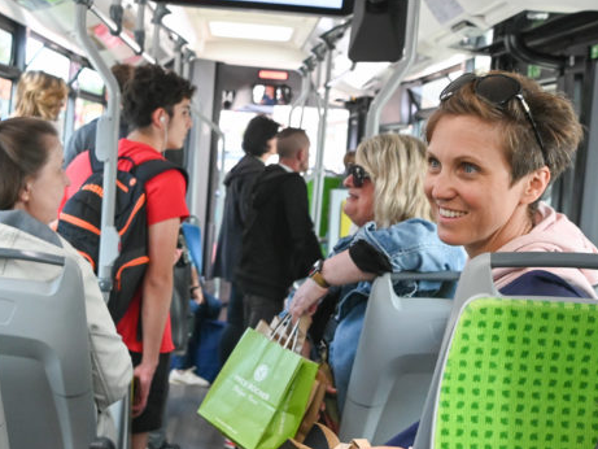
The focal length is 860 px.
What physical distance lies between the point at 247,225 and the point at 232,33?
4367 millimetres

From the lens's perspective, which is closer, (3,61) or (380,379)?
(380,379)

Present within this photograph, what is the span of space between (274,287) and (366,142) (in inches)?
72.6

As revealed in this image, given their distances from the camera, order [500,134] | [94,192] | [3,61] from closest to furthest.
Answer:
[500,134], [94,192], [3,61]

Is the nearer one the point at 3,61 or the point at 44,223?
the point at 44,223

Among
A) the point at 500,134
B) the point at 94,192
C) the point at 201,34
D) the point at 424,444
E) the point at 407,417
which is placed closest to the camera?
the point at 424,444

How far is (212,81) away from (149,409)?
8.19 meters

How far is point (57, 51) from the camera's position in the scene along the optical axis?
7688 mm

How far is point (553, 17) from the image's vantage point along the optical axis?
4.99m

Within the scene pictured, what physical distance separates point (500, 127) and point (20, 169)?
137 centimetres

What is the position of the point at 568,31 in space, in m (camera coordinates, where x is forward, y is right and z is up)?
(4.88, 1.53, 1.09)

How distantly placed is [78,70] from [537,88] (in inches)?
267

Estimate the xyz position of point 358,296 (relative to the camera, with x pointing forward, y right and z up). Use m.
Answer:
(2.48, 0.17, -0.21)

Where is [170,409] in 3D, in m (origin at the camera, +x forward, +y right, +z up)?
(5.51, -0.82, -1.18)

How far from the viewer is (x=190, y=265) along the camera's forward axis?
201 inches

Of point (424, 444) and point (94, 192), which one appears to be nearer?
point (424, 444)

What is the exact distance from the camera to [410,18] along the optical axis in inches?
135

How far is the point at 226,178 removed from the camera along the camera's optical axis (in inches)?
249

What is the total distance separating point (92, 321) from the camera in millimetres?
2351

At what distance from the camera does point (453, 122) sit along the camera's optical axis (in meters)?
1.94

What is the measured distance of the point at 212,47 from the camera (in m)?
10.2

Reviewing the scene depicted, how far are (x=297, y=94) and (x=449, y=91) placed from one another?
9.47 m

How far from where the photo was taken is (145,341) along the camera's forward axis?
3.25 meters
